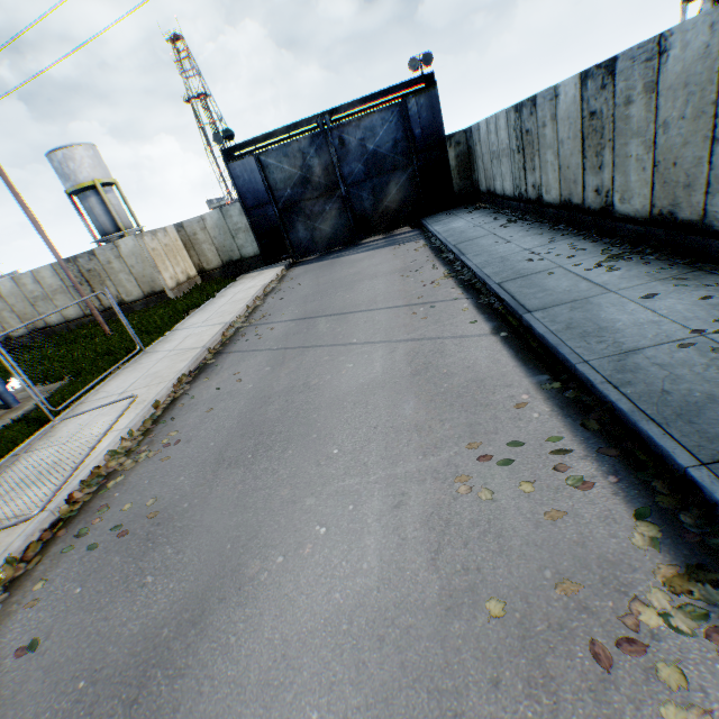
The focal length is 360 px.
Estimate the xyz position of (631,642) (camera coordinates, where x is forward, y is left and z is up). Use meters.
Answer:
(2.30, -1.75, -1.81)

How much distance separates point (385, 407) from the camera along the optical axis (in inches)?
212

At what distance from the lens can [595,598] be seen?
8.41 feet

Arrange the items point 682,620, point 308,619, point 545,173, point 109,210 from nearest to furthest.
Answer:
point 682,620
point 308,619
point 545,173
point 109,210

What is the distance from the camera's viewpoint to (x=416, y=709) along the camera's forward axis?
2.33 metres

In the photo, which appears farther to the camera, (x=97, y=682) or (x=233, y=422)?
(x=233, y=422)

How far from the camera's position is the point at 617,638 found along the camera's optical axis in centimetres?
234

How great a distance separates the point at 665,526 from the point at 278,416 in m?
5.00

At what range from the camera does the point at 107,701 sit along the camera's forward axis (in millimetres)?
2916

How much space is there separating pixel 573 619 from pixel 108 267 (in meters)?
21.9

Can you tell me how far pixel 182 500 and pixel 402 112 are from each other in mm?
19380

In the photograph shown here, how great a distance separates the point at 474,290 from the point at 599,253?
2.62m

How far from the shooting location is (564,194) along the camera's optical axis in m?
9.83

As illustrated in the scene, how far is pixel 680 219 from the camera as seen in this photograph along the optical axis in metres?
6.20

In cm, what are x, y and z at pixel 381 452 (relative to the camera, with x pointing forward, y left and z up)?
(455, -28, -117)

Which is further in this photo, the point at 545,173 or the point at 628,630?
the point at 545,173

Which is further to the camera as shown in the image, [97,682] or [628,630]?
[97,682]

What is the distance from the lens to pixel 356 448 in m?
4.75

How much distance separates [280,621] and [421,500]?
5.48 ft

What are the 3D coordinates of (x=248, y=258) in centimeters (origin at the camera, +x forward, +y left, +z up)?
(2088, 643, 584)

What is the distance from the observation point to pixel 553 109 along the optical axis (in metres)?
9.31

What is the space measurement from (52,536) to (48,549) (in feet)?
0.92

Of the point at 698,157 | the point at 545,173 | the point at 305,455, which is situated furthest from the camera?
the point at 545,173
